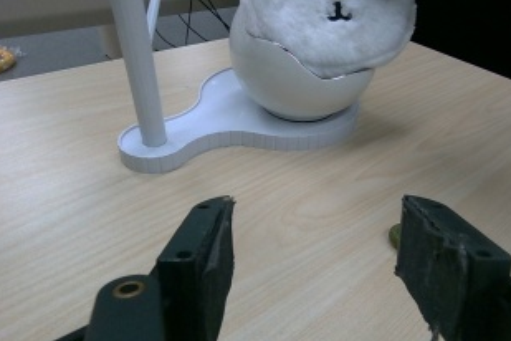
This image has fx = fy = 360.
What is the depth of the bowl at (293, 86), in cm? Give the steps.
Actual size ≈ 11.2 cm
Edge pixels: (233, 64), (354, 101)
Size in the image = √((354 - 233)² + (101 - 64)²) = 127 px
Depth = focal length · actual size / size in the image = 360 · 11.2 / 127 = 31.7 cm
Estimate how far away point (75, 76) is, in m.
0.401
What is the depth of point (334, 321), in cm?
20.5
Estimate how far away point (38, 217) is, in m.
0.242
